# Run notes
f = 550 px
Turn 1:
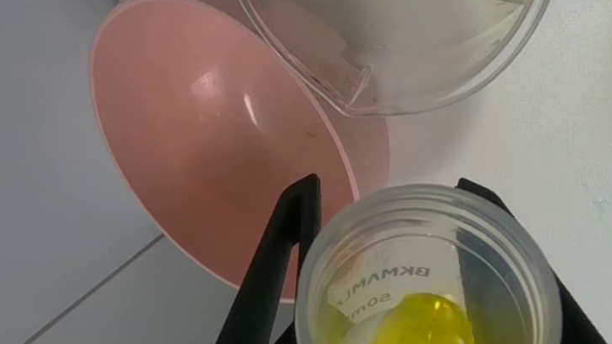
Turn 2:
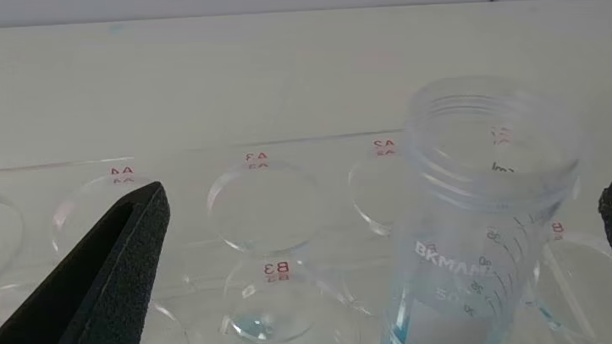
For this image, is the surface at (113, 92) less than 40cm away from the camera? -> Yes
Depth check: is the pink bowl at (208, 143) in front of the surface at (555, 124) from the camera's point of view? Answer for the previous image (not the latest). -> No
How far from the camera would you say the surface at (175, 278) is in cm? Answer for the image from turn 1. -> Approximately 50.4cm
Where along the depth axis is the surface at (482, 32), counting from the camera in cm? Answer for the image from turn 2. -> Approximately 32.5cm
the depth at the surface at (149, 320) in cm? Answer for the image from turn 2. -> Approximately 19.7cm
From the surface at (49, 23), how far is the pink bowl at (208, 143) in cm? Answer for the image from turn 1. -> Approximately 10.5cm
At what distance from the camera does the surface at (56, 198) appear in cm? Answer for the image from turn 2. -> Approximately 23.3cm
